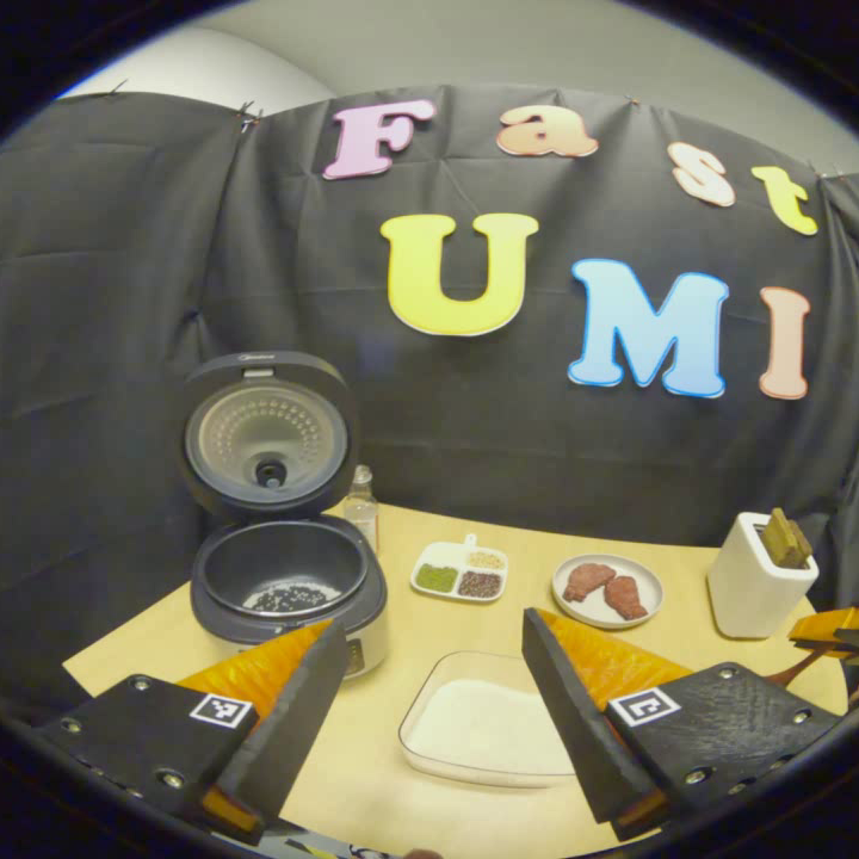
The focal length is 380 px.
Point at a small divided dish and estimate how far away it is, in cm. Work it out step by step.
Location: (471, 568)
Edge pixels: (417, 559), (506, 574)
Size in the image = √((506 - 417)² + (574 - 559)²) = 90 px
Physical size ≈ 17.3 cm
Depth = focal length · physical size / size in the image = 380 · 17.3 / 90 = 73.0 cm
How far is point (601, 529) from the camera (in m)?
0.855
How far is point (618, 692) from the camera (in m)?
0.074
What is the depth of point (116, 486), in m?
0.709
